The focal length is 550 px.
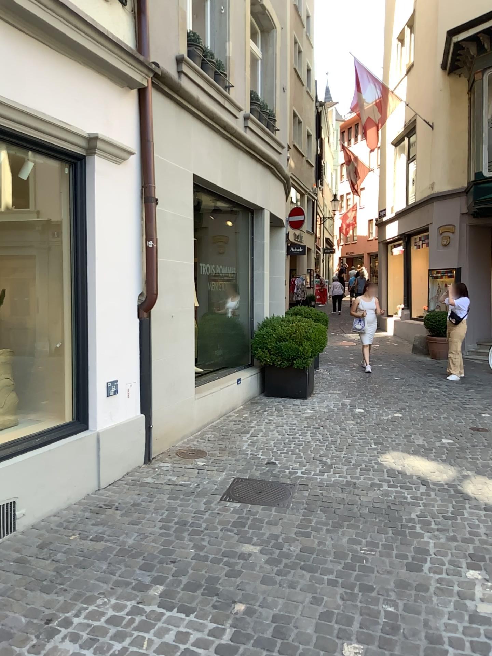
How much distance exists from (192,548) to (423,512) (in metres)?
1.67

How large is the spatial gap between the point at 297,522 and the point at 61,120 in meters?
3.10

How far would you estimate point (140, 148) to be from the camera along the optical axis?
4.60m

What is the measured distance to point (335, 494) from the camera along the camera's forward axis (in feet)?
13.5

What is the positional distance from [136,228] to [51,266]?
2.55 feet

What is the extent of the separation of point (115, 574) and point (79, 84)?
3.19 m

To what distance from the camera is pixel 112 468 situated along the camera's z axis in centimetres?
432

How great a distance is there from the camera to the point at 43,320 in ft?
15.1

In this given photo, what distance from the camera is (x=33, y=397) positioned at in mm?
4668

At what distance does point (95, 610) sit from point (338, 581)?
4.12 ft

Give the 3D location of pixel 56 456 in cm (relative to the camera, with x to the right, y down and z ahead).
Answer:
(-129, 88, 370)

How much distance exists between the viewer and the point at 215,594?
109 inches

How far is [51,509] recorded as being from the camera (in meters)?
3.66

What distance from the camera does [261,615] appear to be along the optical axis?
2.61 metres

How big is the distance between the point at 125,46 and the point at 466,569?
424 centimetres

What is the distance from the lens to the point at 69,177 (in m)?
4.11

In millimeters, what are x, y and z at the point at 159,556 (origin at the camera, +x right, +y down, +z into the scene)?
(-506, 1321, 3133)

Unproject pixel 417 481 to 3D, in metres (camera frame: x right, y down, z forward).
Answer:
(1.38, 1.26, 4.41)
